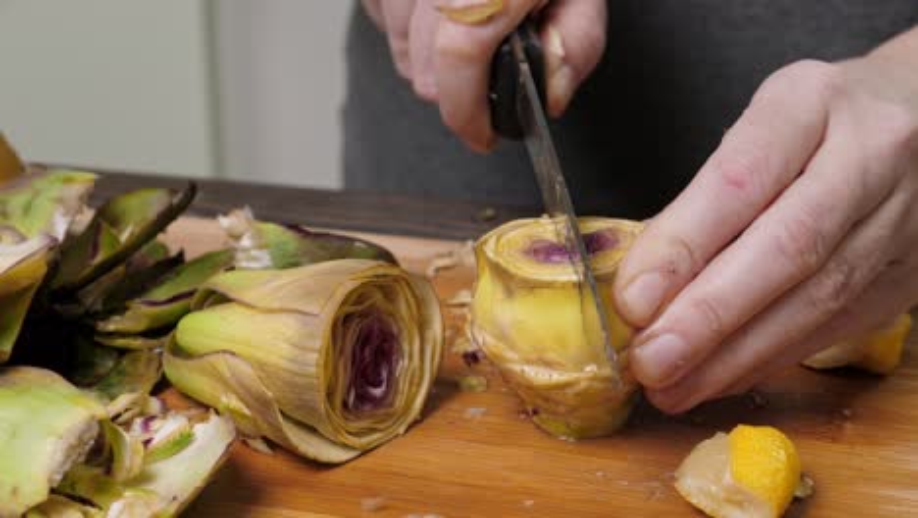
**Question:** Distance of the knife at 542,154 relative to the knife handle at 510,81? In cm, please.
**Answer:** 4.5 cm

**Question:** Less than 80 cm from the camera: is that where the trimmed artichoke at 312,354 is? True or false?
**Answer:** true

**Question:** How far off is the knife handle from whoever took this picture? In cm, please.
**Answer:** 58.2 cm

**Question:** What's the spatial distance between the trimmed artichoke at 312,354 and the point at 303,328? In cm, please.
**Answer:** 0.8 cm

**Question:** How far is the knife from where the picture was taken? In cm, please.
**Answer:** 54.5 cm

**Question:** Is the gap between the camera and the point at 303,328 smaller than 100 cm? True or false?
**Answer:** true

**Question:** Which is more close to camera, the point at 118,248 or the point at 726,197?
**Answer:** the point at 726,197

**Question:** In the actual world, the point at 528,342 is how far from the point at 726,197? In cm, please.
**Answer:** 6.6 cm

